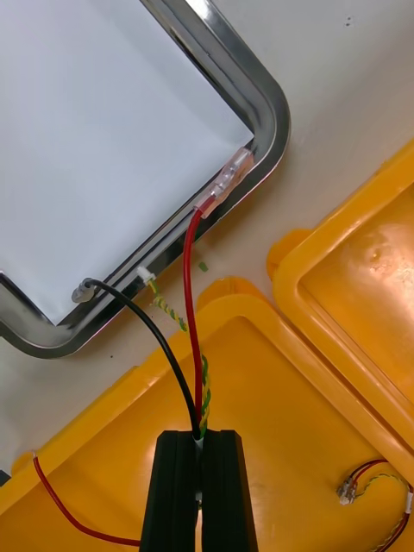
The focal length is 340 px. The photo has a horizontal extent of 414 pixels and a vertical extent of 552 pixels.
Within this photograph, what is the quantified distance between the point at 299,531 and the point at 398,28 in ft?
1.42

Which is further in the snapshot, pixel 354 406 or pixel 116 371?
pixel 116 371

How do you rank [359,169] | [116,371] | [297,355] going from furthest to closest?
1. [116,371]
2. [359,169]
3. [297,355]

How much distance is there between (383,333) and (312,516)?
7.82 inches

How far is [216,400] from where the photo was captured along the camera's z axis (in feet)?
0.97

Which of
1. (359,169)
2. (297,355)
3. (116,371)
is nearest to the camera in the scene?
(297,355)

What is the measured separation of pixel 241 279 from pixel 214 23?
16.8 cm

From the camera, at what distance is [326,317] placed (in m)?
0.27

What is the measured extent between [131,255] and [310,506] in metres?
0.29

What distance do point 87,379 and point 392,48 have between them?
34.0 cm

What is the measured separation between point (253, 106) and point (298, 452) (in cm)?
29.1

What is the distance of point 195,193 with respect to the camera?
0.25 meters

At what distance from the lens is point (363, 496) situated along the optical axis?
1.050 ft

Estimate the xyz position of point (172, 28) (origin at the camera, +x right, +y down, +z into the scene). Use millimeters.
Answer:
(-18, -161, 220)

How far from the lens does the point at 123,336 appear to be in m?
0.29

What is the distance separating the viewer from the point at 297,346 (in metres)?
0.21

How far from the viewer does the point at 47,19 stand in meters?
0.22

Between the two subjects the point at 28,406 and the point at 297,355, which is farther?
the point at 28,406

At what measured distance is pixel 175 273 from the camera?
0.884ft

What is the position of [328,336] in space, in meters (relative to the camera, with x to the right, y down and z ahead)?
(0.079, 0.037, 0.208)

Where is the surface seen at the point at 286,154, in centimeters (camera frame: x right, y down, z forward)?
(6.3, -8.7, 24.4)

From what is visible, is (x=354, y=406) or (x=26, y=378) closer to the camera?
(x=354, y=406)

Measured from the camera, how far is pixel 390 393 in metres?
0.22
